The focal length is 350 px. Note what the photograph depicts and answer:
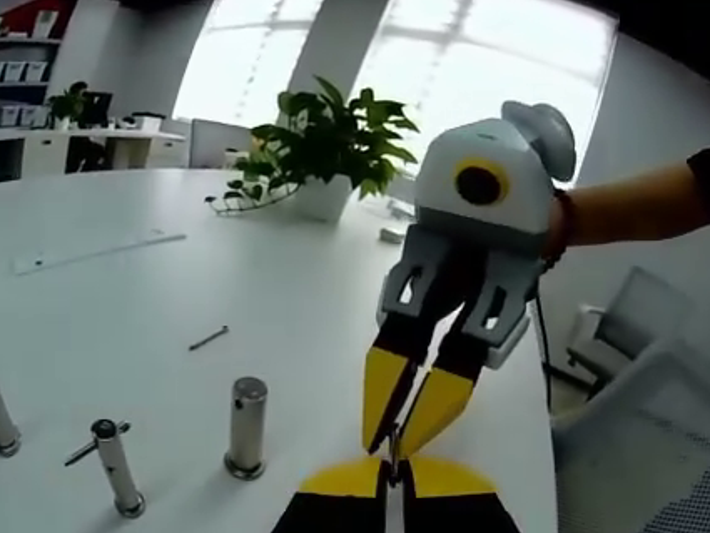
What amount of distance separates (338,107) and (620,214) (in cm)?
72.1

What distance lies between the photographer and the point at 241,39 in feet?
10.372

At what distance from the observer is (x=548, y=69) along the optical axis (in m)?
1.972

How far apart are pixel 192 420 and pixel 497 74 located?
2.689m

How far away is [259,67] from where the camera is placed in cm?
308.2

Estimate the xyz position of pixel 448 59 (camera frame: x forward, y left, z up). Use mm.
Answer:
(2270, -655, 1581)

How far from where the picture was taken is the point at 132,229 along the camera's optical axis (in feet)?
1.604

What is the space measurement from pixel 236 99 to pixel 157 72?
1.851 m

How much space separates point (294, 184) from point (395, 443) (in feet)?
2.673

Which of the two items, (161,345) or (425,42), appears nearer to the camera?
(161,345)

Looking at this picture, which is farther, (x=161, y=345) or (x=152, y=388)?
(x=161, y=345)

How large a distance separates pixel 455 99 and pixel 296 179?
78.97 inches

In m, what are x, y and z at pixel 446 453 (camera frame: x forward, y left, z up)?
(0.241, -0.070, -0.145)

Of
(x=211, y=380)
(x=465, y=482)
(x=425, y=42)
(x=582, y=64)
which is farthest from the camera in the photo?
(x=425, y=42)

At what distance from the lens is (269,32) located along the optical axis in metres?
2.997

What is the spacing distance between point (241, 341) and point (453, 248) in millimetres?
215

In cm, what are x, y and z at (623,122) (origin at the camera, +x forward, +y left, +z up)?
(178.0, -181.1, 107.1)

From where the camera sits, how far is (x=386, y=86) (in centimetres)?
249.9

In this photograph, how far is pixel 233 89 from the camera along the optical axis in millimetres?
3248

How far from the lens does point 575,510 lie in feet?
0.667

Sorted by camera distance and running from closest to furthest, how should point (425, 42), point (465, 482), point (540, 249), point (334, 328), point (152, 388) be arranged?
point (465, 482)
point (540, 249)
point (152, 388)
point (334, 328)
point (425, 42)

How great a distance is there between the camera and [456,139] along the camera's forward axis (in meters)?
0.160

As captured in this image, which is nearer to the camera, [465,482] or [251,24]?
[465,482]
